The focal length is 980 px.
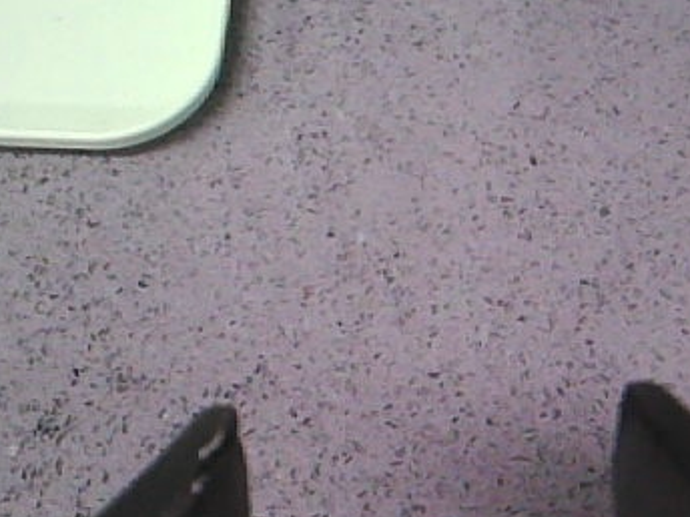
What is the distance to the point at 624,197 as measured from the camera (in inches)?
11.20

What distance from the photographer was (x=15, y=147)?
0.31m

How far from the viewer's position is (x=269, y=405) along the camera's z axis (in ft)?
0.88

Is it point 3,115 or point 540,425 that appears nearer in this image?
point 540,425

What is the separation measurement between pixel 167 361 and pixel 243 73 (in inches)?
3.78

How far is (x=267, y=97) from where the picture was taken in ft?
1.01

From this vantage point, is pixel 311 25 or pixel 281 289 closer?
pixel 281 289

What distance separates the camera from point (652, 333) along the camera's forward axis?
266 millimetres

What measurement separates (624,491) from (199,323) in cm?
18.5

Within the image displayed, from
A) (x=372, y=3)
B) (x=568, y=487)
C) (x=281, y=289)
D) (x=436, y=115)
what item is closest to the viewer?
(x=568, y=487)

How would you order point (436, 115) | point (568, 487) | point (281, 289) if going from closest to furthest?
point (568, 487), point (281, 289), point (436, 115)

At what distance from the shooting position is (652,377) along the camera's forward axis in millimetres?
261

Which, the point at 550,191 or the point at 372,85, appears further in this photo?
the point at 372,85

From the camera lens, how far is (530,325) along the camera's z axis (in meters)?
0.27

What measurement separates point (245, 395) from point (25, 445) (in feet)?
0.19

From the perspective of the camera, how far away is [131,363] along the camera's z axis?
27.5 centimetres

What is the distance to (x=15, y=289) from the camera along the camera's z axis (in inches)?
11.31

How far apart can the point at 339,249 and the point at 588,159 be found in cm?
8.0

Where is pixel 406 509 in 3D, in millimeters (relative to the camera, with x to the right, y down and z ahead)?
(16, 63, 253)

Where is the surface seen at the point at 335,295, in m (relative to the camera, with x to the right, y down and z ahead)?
(-0.002, 0.010, 0.278)

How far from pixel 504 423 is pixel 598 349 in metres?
0.03

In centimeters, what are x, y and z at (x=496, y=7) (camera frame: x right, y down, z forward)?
(5.0, -8.3, 31.7)

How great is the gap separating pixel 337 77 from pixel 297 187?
0.136 ft
